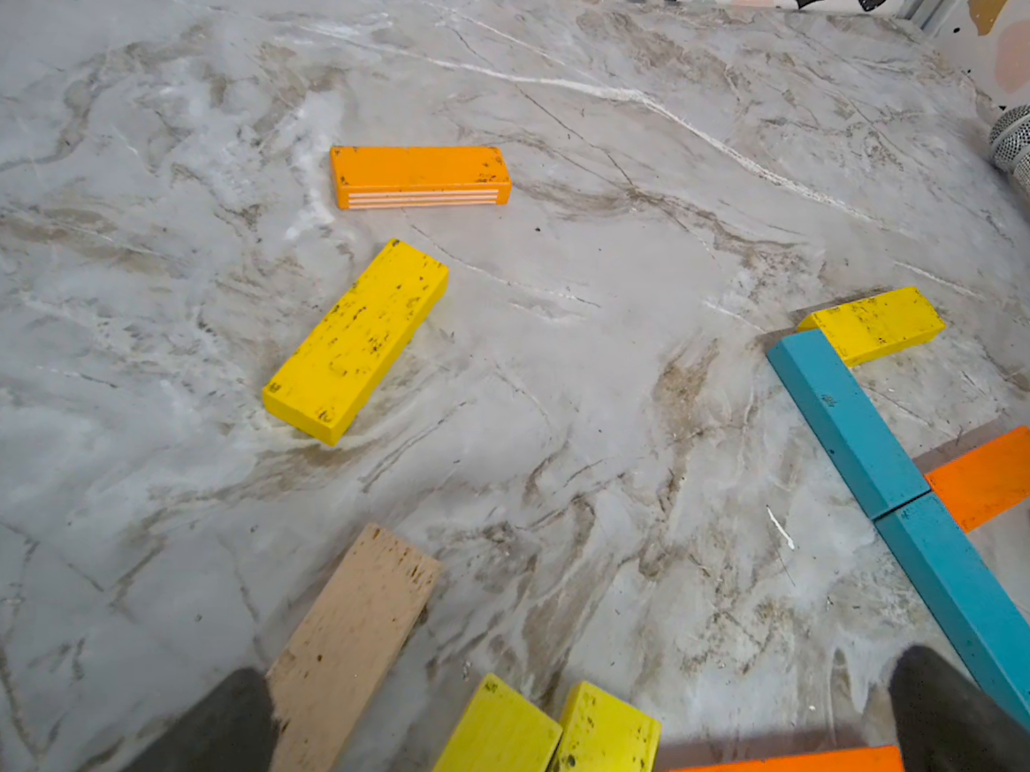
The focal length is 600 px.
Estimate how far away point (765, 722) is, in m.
0.21
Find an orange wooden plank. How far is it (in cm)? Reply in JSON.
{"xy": [980, 484], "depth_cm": 28.5}
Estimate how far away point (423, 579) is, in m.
0.20
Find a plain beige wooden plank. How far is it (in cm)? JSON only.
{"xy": [349, 639], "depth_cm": 18.1}
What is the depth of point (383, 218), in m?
0.29
